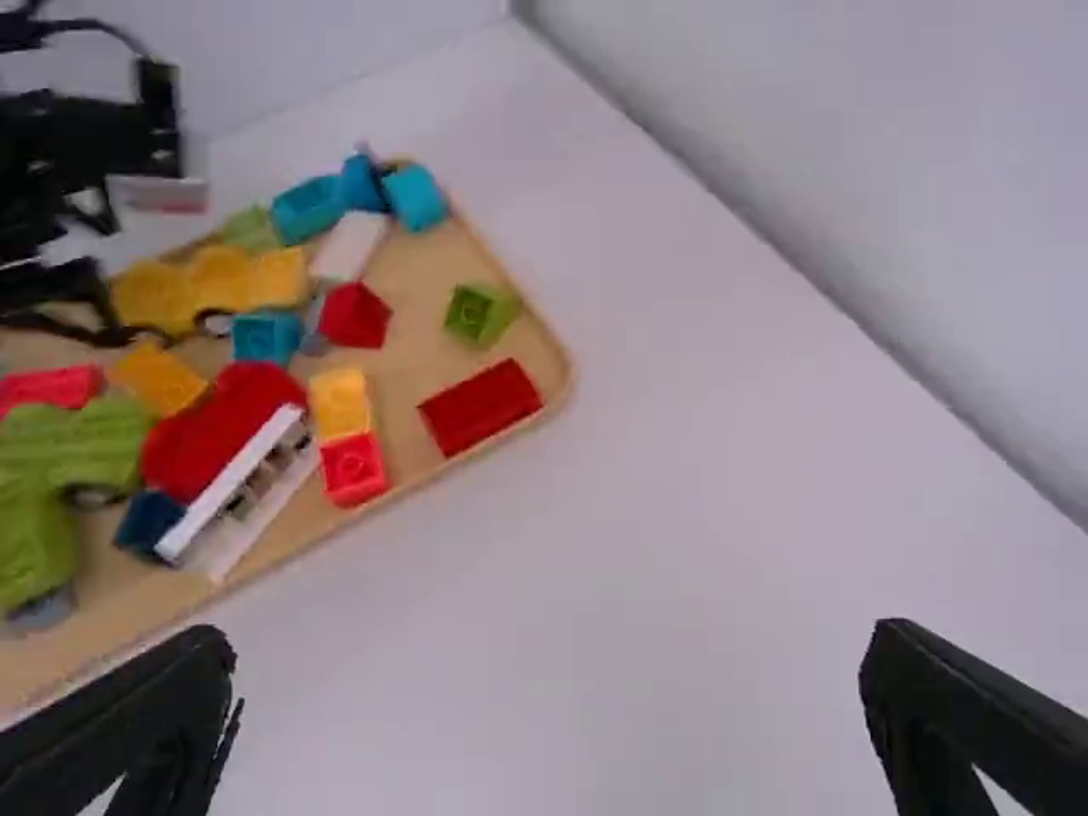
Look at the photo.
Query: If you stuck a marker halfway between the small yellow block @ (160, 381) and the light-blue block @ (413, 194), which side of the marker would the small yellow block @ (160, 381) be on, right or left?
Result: Left
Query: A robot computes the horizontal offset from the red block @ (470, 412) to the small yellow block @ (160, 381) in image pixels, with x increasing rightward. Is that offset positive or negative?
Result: Negative
